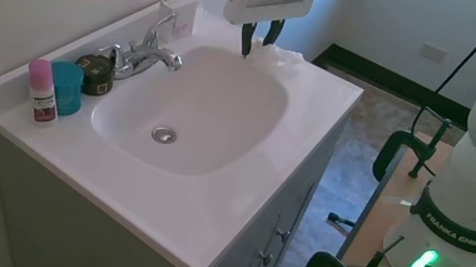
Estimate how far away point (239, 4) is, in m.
0.97
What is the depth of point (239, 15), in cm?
98.7
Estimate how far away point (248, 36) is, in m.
1.05
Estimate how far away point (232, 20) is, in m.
0.99
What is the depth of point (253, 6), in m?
0.99
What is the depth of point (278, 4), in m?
1.01
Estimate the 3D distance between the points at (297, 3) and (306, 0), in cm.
2.1
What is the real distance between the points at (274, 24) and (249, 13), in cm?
9.0
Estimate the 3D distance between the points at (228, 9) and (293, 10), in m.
0.15
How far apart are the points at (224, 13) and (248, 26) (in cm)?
6.5
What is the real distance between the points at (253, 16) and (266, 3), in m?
0.04
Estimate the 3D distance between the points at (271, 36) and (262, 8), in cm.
9.8
